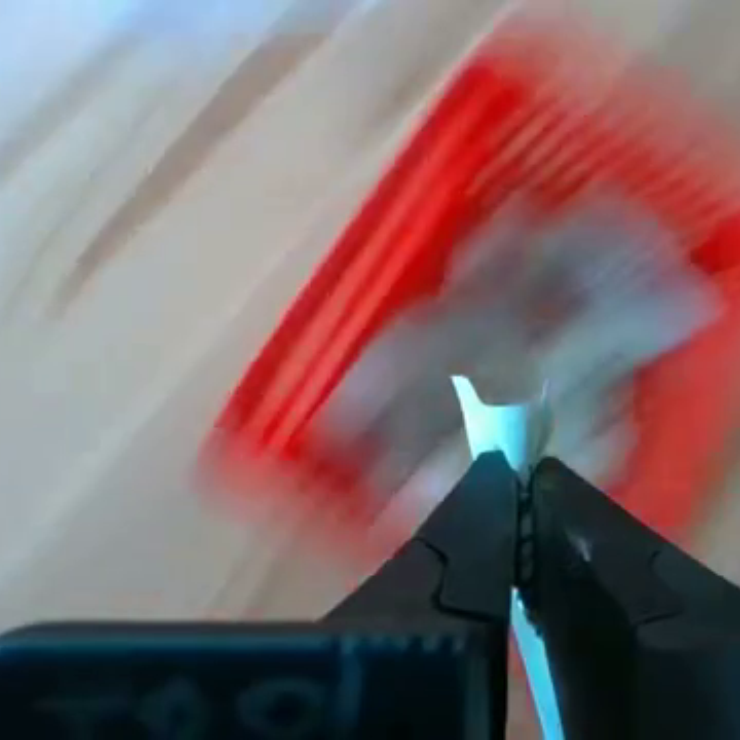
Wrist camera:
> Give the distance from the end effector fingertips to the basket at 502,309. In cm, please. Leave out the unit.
11.7
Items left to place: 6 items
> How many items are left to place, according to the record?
According to the record, 6 items are left to place.
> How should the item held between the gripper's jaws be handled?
Maintain a steady, gentle grip and move it slowly so that it does not slip or bend.
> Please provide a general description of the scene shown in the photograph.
A dark gripper holds a pale, shiny object above a light-coloured surface. Beyond it is a red, slatted container with indistinct greyish contents. The background is heavily blurred, which suggests that the camera was moving.
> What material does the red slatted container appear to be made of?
Most likely plastic
